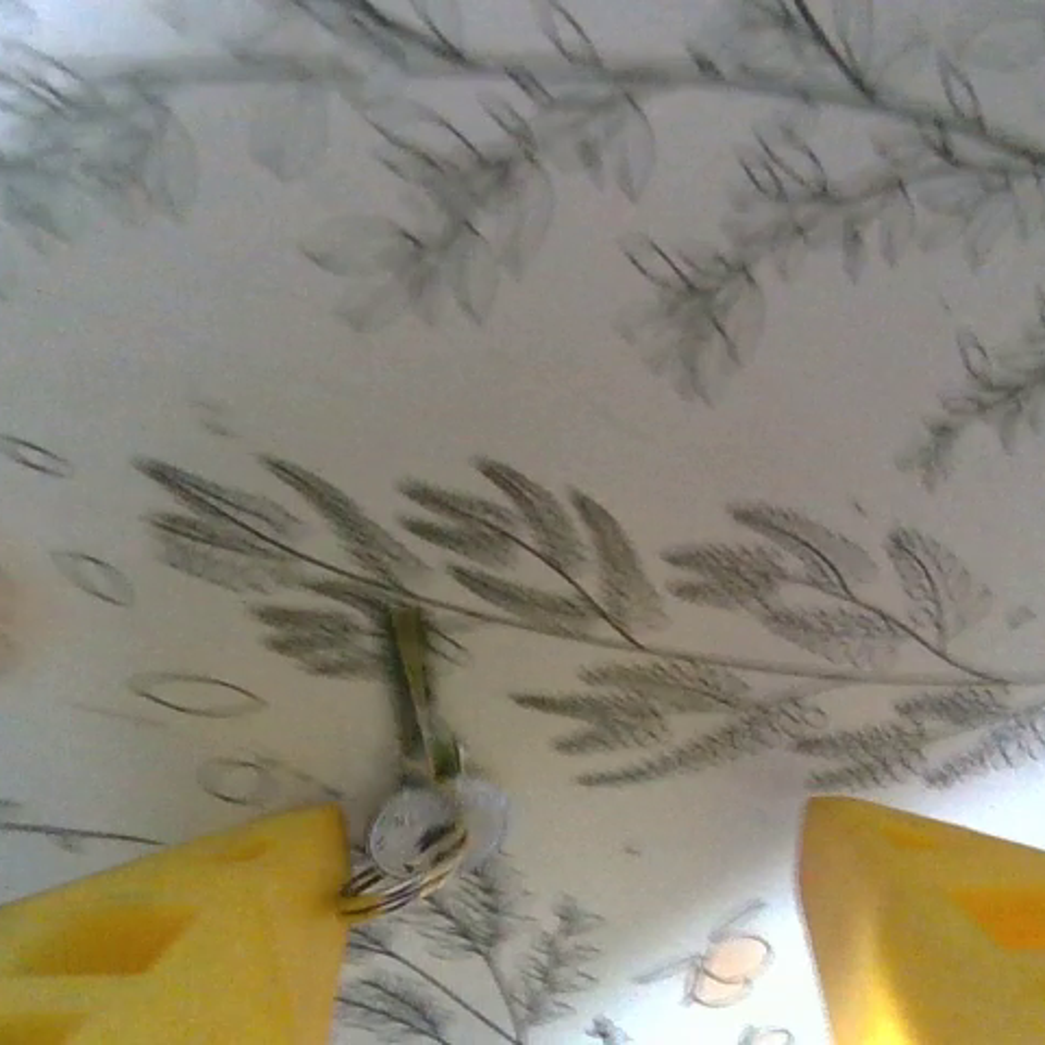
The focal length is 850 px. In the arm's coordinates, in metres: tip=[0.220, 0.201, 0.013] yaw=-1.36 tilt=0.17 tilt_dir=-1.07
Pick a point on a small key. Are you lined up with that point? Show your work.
Small key: at (410, 693)
Going straight down, the gripper lands at: (569, 819)
Gap right in the picture ≈ -0.016 m
Gap up in the picture ≈ 0.020 m
Picture right, in the arm's axes = (cos(yaw), sin(yaw)) = (cos(-1.36), sin(-1.36)) = (0.209, -0.978)
Picture up, in the arm's axes = (-sin(yaw), cos(yaw)) = (0.978, 0.209)
Move = gap right * picture right + gap up * picture up = -0.016 * (0.209, -0.978) + 0.020 * (0.978, 0.209) = (0.016, 0.020) m
Goal = tip + move = (0.220, 0.201) + (0.016, 0.020) = (0.236, 0.221) m
Distance to move = sqrt(0.016^2 + 0.020^2) = 0.026 m
Lined up (within 0.02 m)? 0.026 >= 0.02, so no
